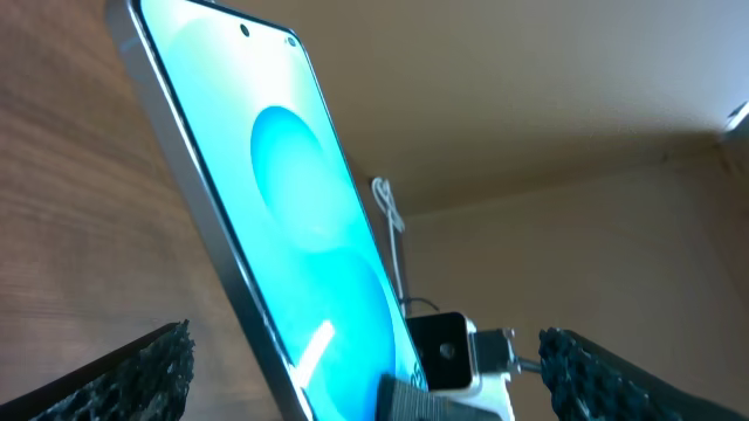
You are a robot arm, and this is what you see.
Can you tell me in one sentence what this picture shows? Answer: A phone with a lit blue-green screen is tilted above a brown wood-grain surface, with dark textured gripper fingers at the edges and a white cable and some small devices behind it.
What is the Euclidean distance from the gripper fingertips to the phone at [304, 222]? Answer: 0.037 meters
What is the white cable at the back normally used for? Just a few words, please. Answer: Carrying power or data
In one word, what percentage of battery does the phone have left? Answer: Unknown
